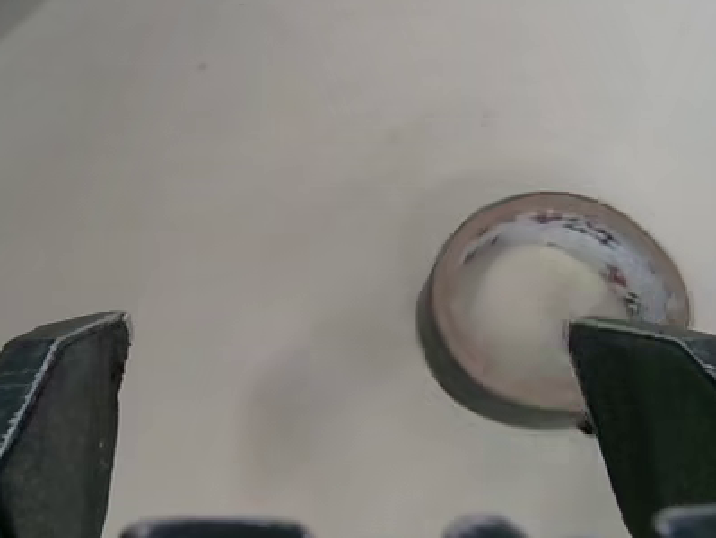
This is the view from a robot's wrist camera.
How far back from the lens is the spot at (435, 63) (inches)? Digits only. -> 7.2
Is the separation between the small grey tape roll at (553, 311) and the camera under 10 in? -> yep
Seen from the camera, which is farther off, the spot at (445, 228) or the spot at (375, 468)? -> spot at (445, 228)
